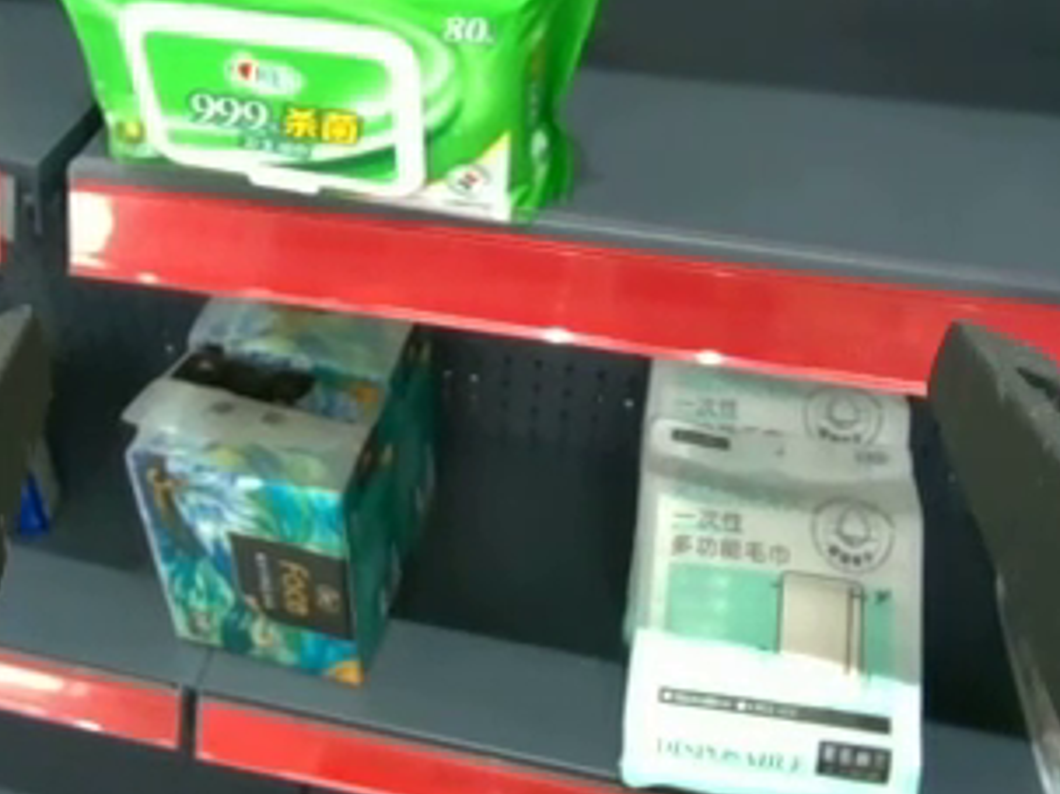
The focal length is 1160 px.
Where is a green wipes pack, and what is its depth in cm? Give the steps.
Position in the image: (330, 43)
Opposite edges: (77, 31), (572, 70)
Apparent size = sqrt((572 - 77)^2 + (70 - 31)^2) = 497 px
Real size: about 18.3 cm
Depth = focal length * real size / apparent size = 1160 * 18.3 / 497 = 42.7 cm
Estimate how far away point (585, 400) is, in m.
0.880
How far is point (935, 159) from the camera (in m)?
0.487
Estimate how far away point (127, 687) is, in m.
0.741
